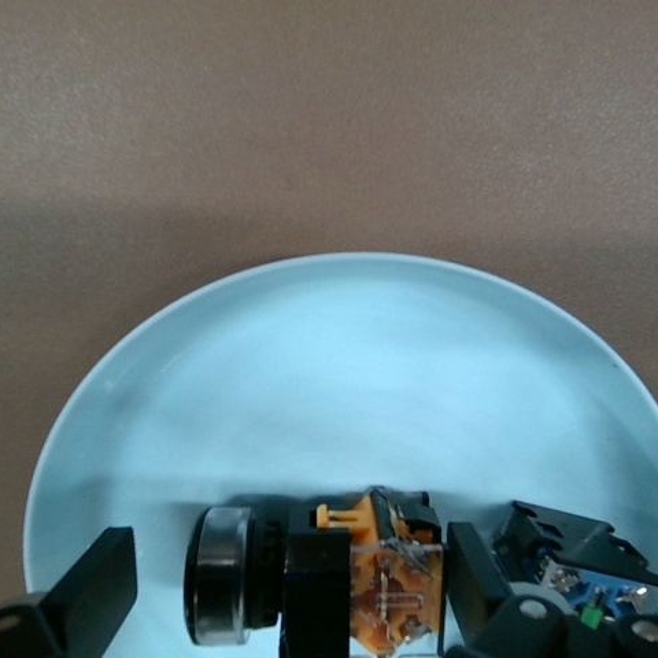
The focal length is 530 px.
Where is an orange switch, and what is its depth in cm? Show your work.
Pixel: (395, 592)
Edges: (350, 581), (442, 552)
Apparent span = √((442 - 350)² + (581 - 552)²) = 96 px
Physical span ≈ 2.5 cm
Distance from the camera = focal length · physical span / apparent span = 530 · 2.5 / 96 = 13.8 cm
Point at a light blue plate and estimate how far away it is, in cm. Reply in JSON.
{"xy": [366, 355], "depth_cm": 14.7}
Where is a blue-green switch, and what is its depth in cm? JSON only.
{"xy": [570, 570], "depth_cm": 13.5}
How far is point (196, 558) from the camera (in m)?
0.13
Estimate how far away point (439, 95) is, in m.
0.13
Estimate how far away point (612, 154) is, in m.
0.14
